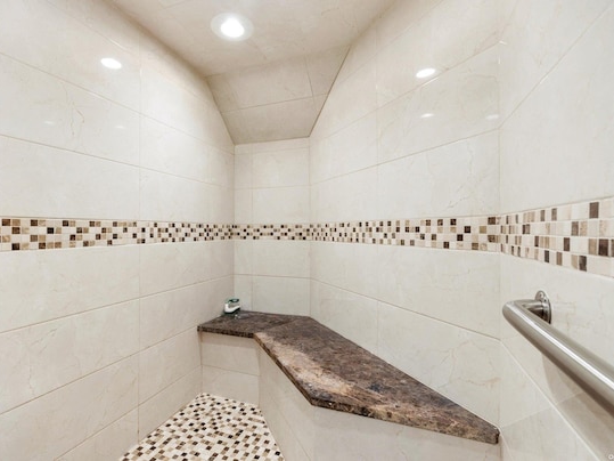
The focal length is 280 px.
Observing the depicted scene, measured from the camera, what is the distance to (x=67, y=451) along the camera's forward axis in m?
1.11

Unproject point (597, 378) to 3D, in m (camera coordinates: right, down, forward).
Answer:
(0.33, 0.17, 0.36)

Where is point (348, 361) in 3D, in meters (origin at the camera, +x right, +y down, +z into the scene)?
(0.20, 0.66, 1.47)

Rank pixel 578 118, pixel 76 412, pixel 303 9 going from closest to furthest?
pixel 578 118
pixel 76 412
pixel 303 9

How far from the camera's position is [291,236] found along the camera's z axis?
228 cm

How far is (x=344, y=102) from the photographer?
1.79 metres

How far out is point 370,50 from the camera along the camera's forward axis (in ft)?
5.15

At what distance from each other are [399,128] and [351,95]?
1.63ft

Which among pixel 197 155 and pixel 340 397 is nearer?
pixel 340 397

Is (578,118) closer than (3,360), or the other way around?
(578,118)

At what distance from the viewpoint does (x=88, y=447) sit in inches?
47.0

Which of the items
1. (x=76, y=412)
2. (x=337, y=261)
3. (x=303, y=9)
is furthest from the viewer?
(x=337, y=261)

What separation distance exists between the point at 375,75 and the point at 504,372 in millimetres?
1419

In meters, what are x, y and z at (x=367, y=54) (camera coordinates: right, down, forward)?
(0.32, -0.97, 1.60)

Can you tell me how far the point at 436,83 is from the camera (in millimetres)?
1212

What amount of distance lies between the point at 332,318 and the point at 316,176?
1024mm

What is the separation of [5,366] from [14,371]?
4 cm

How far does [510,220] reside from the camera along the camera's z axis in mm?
931

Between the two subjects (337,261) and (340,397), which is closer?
(340,397)

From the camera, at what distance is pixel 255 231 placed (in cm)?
234

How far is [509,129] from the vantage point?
926 mm

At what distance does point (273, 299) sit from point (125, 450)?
1.25m

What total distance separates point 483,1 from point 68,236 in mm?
1827
